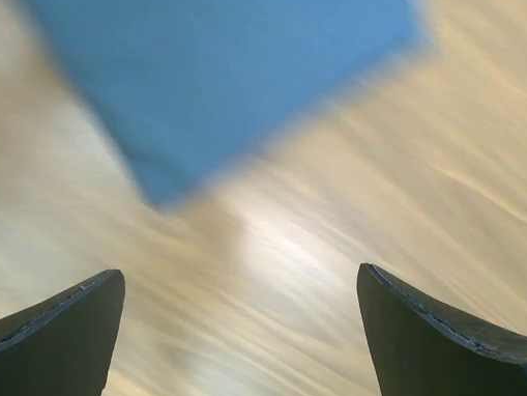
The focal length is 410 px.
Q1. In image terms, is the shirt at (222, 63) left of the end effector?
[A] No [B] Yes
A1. B

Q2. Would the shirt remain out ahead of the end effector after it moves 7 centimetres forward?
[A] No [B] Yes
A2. B

